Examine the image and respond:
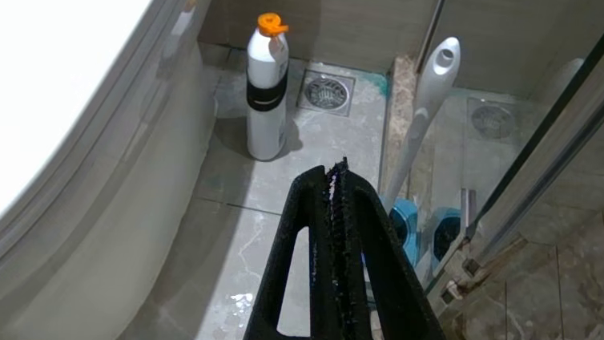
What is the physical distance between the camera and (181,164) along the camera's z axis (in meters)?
0.79

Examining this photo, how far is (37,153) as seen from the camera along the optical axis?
1.130 ft

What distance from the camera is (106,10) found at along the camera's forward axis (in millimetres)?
431

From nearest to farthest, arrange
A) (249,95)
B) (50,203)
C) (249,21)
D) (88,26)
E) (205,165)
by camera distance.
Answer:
1. (50,203)
2. (88,26)
3. (249,95)
4. (205,165)
5. (249,21)

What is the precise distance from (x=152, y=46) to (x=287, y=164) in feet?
1.51

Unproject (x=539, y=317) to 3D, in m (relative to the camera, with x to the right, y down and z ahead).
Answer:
(0.346, 0.215, 0.759)

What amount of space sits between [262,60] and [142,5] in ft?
0.99

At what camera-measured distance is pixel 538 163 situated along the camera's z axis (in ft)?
1.17

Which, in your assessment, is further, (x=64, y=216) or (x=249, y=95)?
(x=249, y=95)

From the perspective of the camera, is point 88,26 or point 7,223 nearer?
point 7,223

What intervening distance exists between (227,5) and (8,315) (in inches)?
28.69

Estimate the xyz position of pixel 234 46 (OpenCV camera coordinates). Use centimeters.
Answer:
(-14.0, -24.8, 106.2)

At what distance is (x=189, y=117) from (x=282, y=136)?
16.5cm

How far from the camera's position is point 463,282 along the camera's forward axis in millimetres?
480

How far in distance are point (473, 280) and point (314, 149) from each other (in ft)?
1.66

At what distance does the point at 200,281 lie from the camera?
768mm

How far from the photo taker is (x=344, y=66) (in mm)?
1053

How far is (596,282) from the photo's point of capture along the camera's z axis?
2.639ft

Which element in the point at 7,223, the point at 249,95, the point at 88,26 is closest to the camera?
the point at 7,223

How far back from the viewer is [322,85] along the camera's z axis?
1025 mm

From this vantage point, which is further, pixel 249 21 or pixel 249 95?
pixel 249 21

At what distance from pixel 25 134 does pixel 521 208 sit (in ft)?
1.15

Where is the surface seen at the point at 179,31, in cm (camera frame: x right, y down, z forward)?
(-12.1, -13.4, 51.3)
